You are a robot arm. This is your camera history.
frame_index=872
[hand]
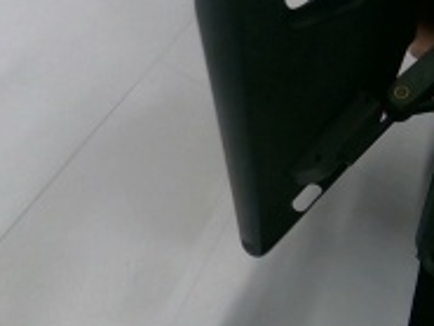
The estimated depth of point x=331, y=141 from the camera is 19.4 cm.
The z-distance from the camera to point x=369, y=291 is 29.0 cm.
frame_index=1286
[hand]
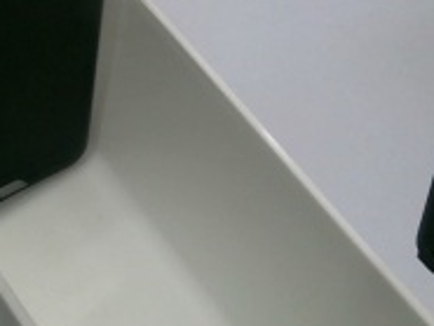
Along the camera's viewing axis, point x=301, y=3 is 38.0 cm out.
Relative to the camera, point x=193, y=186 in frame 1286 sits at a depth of 20.2 cm.
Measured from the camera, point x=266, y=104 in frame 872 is 14.3 cm away.
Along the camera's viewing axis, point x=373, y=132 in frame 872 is 20.5 cm out.
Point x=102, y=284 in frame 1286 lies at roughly 21.3 cm from the camera.
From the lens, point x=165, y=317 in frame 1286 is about 21.5 cm away.
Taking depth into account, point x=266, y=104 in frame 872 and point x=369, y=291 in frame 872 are 18.4 cm apart.
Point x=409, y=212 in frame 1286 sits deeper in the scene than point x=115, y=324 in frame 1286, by 10.0 cm.
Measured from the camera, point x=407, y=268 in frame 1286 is 28.3 cm away.
